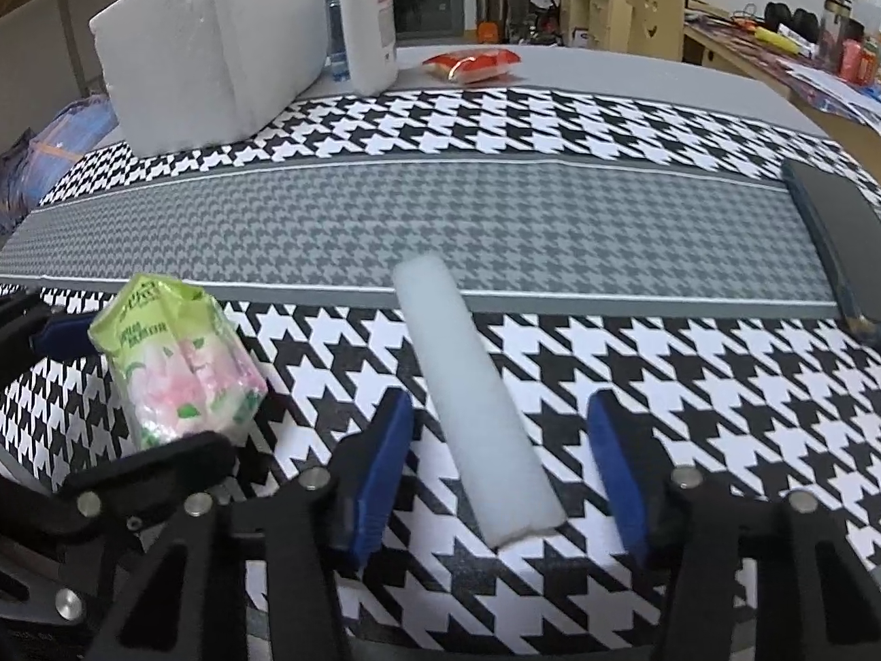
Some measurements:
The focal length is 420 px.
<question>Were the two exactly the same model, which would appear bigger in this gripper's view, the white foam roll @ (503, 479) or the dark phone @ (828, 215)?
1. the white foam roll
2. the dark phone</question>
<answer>1.</answer>
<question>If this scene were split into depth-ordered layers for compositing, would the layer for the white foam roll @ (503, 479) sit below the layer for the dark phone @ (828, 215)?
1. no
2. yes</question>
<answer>1.</answer>
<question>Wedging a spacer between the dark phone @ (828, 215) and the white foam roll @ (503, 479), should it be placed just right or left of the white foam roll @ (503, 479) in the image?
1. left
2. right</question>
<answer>2.</answer>
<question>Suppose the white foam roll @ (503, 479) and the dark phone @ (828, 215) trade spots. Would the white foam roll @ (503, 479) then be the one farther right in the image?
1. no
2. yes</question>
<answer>2.</answer>
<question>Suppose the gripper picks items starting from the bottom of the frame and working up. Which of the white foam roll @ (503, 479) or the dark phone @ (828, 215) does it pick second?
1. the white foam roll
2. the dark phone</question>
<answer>2.</answer>
